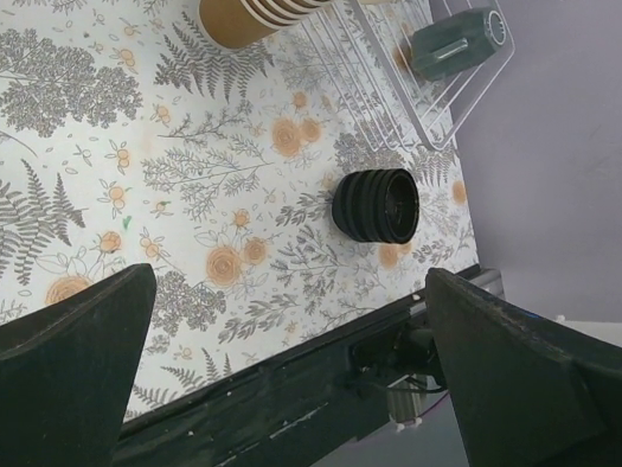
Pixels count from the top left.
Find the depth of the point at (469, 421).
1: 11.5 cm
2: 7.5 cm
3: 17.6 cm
1
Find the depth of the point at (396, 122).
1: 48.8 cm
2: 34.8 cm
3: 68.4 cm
3
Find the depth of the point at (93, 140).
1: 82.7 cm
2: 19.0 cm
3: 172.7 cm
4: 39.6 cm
4
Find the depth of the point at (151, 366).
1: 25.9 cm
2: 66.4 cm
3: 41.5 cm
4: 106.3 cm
3
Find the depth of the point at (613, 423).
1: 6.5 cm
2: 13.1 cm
1
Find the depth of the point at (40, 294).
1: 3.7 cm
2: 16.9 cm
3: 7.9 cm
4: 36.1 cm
4
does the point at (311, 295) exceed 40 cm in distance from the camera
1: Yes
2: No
1
